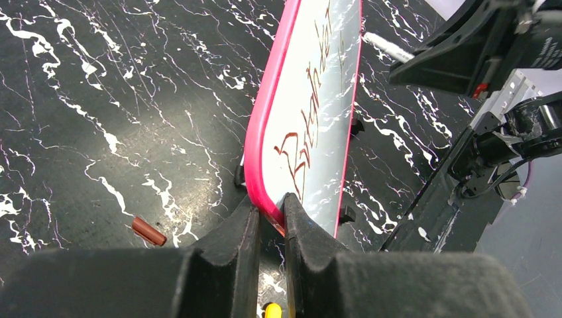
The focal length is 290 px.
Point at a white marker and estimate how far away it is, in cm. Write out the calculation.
Position in the image: (387, 46)
Edge pixels: (365, 34), (408, 59)
Span in pixels = √((408 − 365)² + (59 − 34)²) = 50 px
Actual span ≈ 5.3 cm
Distance = focal length × actual span ÷ span in pixels = 290 × 5.3 ÷ 50 = 30.7 cm
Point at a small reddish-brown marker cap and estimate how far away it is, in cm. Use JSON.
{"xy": [147, 232], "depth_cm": 31.4}
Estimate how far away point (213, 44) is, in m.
0.441
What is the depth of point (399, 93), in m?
0.527
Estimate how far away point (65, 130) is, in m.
0.337
